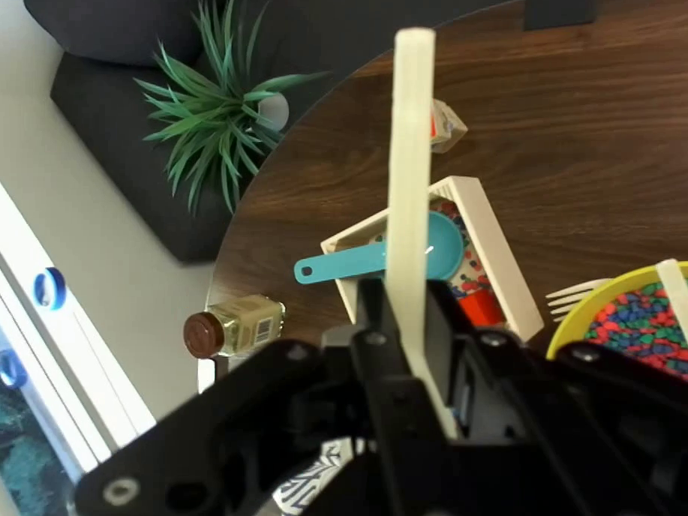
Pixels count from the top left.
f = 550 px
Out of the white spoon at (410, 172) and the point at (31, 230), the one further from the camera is the point at (31, 230).
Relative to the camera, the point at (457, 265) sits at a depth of 45.4cm.
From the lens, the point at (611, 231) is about 42.1cm away.
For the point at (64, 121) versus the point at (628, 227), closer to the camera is the point at (628, 227).
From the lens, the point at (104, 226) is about 135.6cm away.
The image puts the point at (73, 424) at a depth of 114.3cm.
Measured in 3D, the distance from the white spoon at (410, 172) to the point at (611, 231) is 32.0cm.
